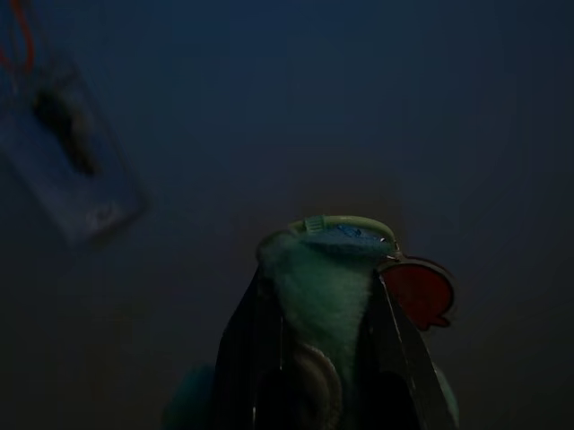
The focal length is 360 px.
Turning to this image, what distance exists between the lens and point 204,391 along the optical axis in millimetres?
93

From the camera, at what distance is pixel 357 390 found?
2.88 inches

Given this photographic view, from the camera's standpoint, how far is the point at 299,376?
7.4 cm

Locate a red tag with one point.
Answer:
(417, 290)

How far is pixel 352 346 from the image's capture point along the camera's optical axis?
75mm

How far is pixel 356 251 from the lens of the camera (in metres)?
0.082

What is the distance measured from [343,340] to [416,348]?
1.4 centimetres

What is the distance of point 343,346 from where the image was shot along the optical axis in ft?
0.245

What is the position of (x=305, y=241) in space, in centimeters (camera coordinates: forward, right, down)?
(8.3, 0.4, 0.6)

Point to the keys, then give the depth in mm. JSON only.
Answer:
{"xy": [326, 287], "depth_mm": 79}

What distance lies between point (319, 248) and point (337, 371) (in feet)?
0.085

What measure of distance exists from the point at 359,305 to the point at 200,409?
4.9cm

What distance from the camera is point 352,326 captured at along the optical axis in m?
0.076

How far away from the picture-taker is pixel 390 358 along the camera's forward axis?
69 millimetres

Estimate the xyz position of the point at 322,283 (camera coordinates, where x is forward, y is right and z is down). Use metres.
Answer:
(0.079, 0.007, 0.015)
